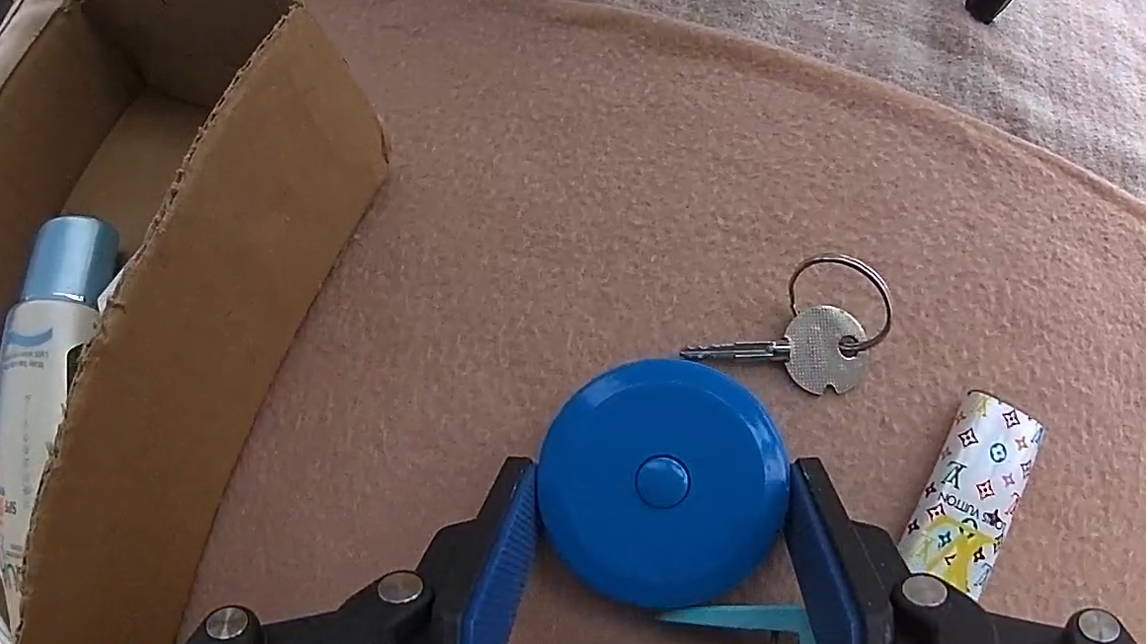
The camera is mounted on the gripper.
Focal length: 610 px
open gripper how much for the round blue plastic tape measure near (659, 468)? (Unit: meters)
0.047
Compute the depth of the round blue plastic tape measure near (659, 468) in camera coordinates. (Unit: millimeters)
107
